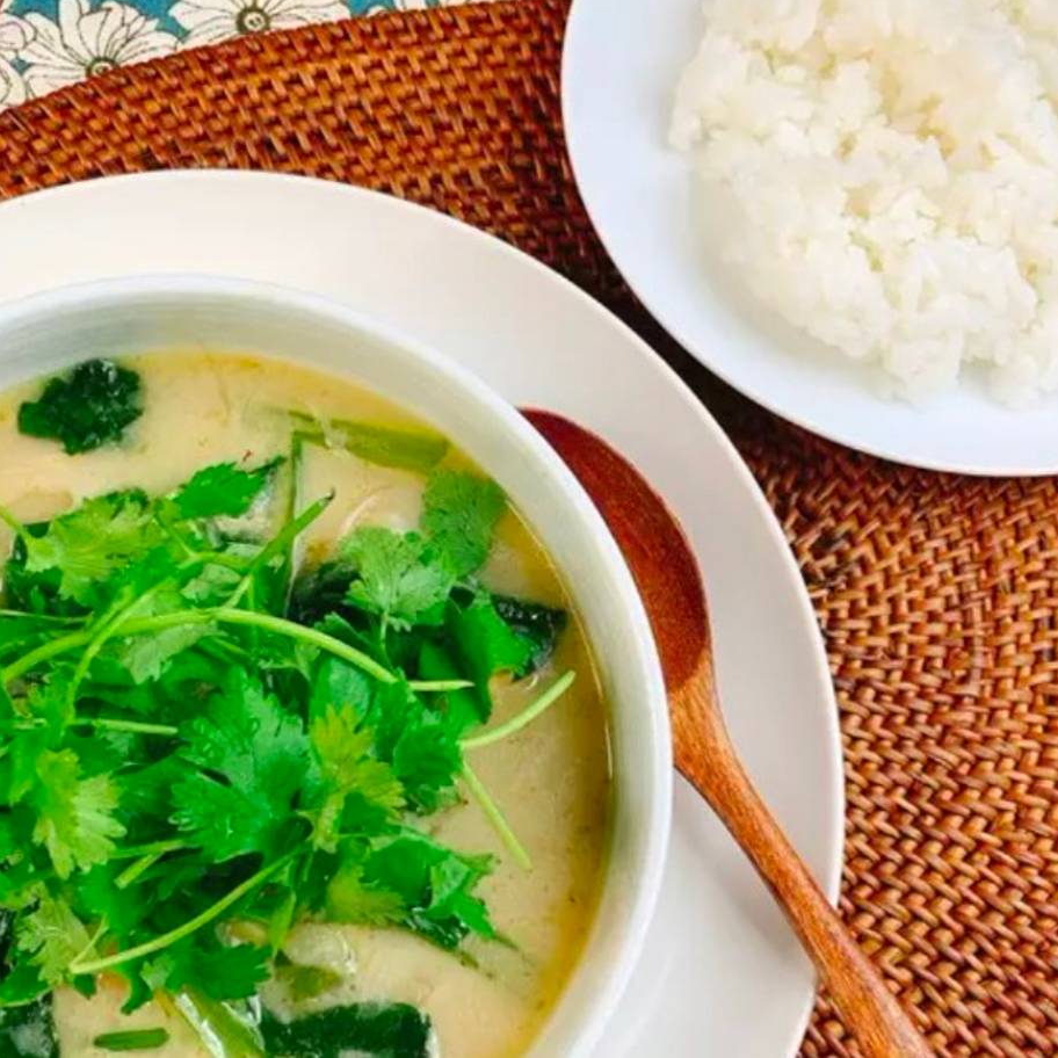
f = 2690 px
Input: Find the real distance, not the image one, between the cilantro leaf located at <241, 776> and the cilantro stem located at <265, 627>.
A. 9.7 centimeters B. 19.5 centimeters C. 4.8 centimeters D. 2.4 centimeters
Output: D
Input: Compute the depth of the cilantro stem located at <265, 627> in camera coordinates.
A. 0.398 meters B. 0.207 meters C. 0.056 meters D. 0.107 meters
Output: A
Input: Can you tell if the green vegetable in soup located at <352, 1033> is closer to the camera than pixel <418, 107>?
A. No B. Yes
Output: B
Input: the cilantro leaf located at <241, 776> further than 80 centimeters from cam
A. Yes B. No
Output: B
